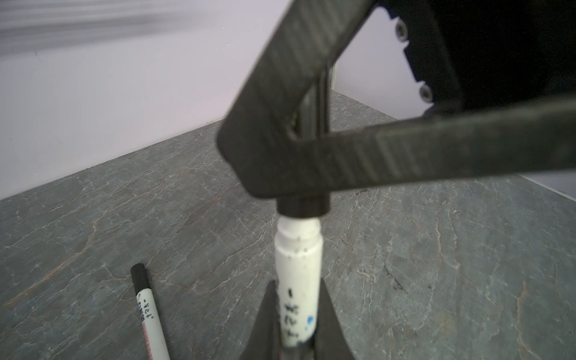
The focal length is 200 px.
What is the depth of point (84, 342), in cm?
19.7
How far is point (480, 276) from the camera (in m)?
0.25
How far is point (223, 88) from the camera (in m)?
0.48
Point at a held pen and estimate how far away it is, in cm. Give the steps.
Location: (299, 295)
Endpoints: (277, 280), (320, 283)
Size in the image = sqrt((320 - 277)^2 + (283 - 280)^2) = 43 px
Physical size: about 1.2 cm
Depth = focal length * physical size / size in the image = 200 * 1.2 / 43 = 5.6 cm
